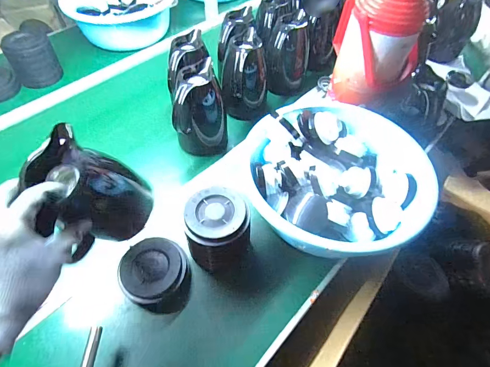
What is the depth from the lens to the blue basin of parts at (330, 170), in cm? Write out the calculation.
Edges: (245, 181), (438, 181)
True span across the view ≈ 40.5 cm
Span in the image = 438 - 245 = 193 px
Focal length ≈ 310 px
Distance = focal length * true span / span in the image = 310 * 40.5 / 193 = 65.1 cm
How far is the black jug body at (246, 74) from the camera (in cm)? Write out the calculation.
Edges: (247, 28), (247, 120)
True span across the view ≈ 24.9 cm
Span in the image = 120 - 28 = 92 px
Distance = focal length * true span / span in the image = 310 * 24.9 / 92 = 83.9 cm
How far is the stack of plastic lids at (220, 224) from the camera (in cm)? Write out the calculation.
Edges: (213, 186), (213, 273)
True span across the view ≈ 16.8 cm
Span in the image = 273 - 186 = 87 px
Distance = focal length * true span / span in the image = 310 * 16.8 / 87 = 59.9 cm
